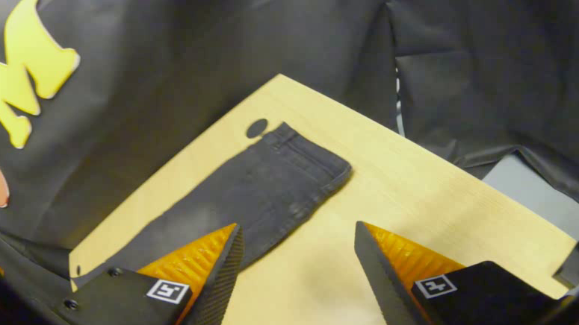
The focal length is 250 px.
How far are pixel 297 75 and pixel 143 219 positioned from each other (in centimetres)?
55.3

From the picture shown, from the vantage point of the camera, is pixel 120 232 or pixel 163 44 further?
pixel 120 232

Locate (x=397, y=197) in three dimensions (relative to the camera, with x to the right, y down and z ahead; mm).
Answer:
(115, 47, 240)

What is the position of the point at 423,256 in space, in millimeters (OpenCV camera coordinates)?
(62, 53, 93)

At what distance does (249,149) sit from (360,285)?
295mm

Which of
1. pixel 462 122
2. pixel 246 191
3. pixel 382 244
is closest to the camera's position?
pixel 382 244

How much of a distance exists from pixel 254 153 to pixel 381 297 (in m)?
0.334

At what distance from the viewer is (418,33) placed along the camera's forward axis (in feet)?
1.796

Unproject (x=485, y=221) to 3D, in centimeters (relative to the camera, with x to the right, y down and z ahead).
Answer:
(18.6, 7.5, 16.8)

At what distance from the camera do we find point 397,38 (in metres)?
0.599

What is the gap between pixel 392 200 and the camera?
241mm

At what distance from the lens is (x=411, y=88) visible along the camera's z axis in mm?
729

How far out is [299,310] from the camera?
8.31 inches

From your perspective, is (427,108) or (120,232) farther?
(427,108)

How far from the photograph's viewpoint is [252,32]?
46.4cm

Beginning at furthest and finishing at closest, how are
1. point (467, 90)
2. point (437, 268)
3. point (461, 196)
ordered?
1. point (467, 90)
2. point (461, 196)
3. point (437, 268)

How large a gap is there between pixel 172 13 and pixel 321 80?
17.02 inches

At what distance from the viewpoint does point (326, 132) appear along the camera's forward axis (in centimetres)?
35.7

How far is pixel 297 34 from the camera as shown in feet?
1.669

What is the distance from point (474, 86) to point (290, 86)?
632 mm

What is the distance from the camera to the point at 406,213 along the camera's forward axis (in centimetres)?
22.3

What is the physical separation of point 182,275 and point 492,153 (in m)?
1.148

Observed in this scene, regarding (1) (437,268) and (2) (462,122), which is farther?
(2) (462,122)
